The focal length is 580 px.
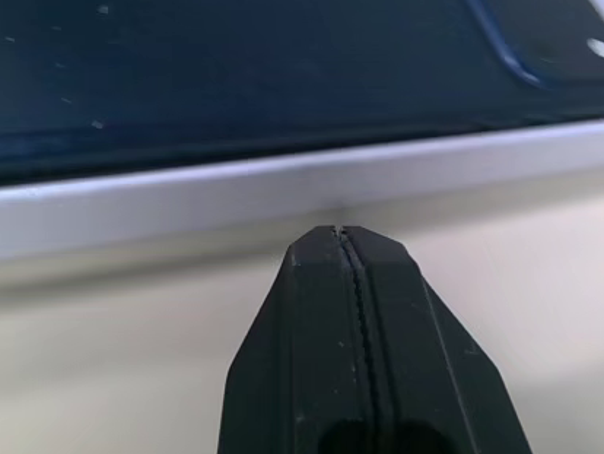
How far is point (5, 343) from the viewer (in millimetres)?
101

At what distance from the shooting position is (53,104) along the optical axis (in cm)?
9.4

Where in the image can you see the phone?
[194, 3]

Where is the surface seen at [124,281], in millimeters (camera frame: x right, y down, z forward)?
(-33, 10, 107)

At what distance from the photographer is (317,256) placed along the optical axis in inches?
3.10

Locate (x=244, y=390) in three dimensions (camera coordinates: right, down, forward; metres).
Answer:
(-0.006, 0.018, 0.064)

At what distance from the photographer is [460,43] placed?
0.14 meters

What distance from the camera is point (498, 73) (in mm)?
138

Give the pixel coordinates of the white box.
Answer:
(267, 202)

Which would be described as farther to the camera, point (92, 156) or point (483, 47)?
point (483, 47)

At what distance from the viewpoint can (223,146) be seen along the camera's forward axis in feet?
0.33

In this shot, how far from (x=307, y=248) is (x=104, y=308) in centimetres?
4.7

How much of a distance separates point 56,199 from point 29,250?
0.02 metres

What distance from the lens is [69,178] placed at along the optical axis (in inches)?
3.75

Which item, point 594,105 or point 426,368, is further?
point 594,105

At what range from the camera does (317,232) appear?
8.8cm

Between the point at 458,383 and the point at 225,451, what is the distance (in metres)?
0.03

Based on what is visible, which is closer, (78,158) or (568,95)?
(78,158)
